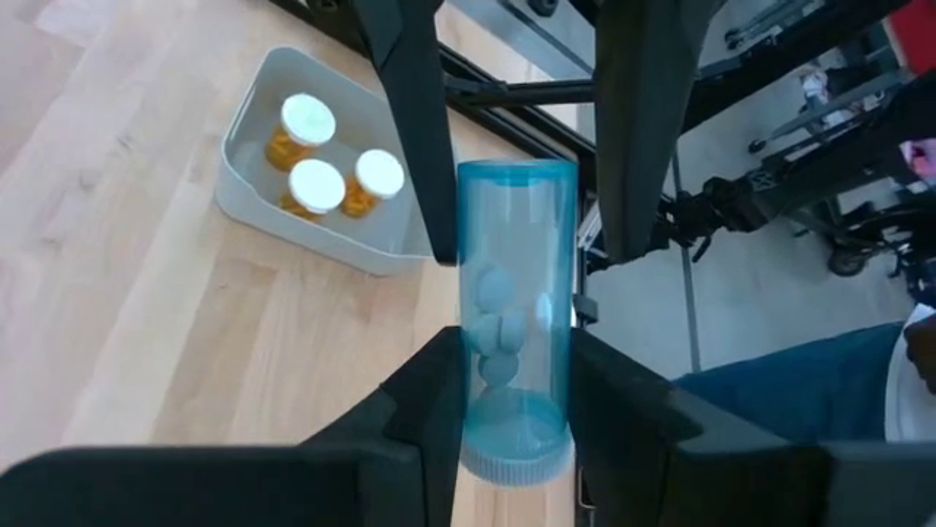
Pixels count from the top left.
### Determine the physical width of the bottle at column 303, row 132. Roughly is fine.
The bottle at column 303, row 132 is approximately 38mm in width.

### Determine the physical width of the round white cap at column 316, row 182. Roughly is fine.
The round white cap at column 316, row 182 is approximately 45mm in width.

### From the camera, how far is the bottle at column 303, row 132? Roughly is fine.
From the viewpoint of this photo, the bottle at column 303, row 132 is 389mm away.

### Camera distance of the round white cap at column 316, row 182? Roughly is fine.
The round white cap at column 316, row 182 is at a depth of 383mm.

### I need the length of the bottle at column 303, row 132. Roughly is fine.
End to end, the bottle at column 303, row 132 spans about 69mm.

